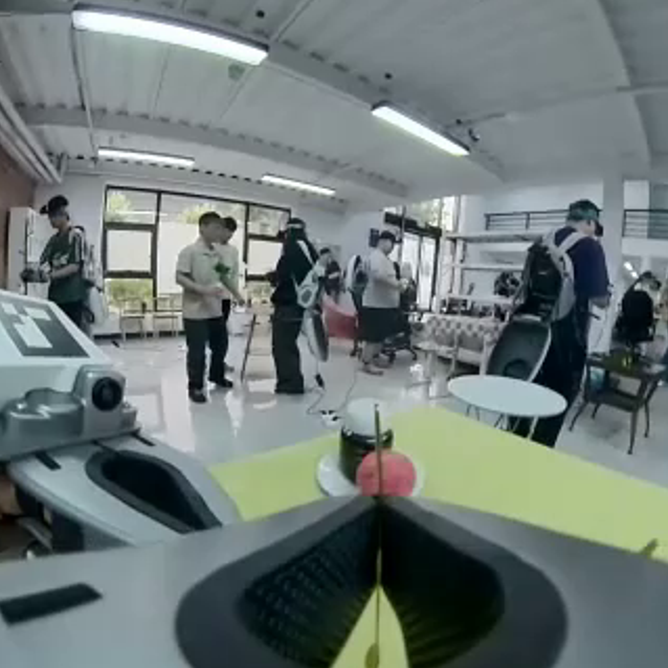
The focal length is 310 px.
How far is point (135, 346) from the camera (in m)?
3.546
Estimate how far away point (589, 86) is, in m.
1.584
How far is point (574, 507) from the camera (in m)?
0.368
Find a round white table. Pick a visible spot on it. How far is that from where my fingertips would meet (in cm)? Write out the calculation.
Where the fingertips would meet: pixel (359, 486), depth: about 10.7 cm
Round white table: pixel (524, 398), depth: about 115.3 cm
Ahead = object depth - fingertip depth = 115.3 - 10.7 = 104.6 cm
Right of the fingertips: about 57.3 cm
Down from the fingertips: about 18.4 cm
Distance = sqrt(ahead^2 + right^2 + down^2) = sqrt(104.6^2 + 57.3^2 + 18.4^2) = 120.7 cm
